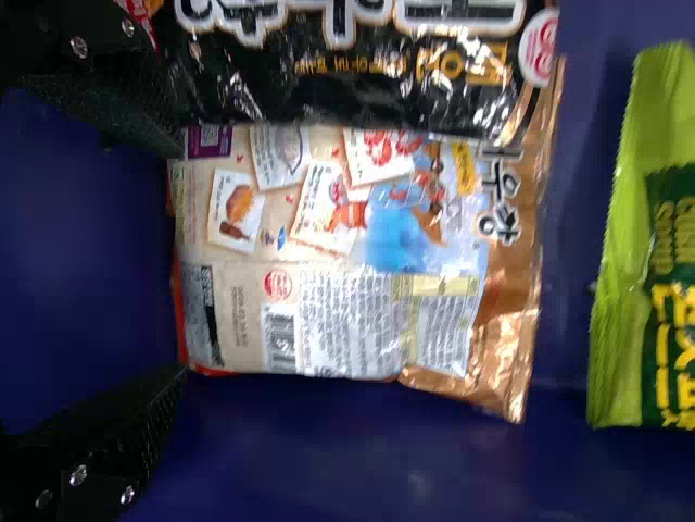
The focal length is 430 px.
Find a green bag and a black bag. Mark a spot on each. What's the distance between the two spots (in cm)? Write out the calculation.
Green bag: at (652, 306), depth ≈ 17.5 cm
Black bag: at (348, 65), depth ≈ 16.7 cm
Gap across the image ≈ 15.8 cm
Depth gap = 17.5 - 16.7 = 0.8 cm
Distance = √(gap across the image² + depth gap²) = √(15.8² + 0.8²) = 15.8 cm
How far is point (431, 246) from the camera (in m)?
0.198
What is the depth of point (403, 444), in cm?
20.3
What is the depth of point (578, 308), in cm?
22.5
